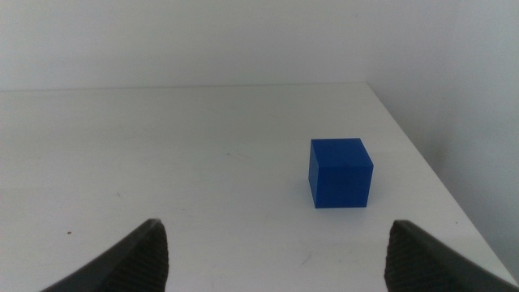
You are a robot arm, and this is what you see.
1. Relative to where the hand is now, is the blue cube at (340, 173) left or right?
Right.
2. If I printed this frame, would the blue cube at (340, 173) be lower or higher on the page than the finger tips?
Higher.
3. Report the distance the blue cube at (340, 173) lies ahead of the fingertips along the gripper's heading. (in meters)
0.212 meters.
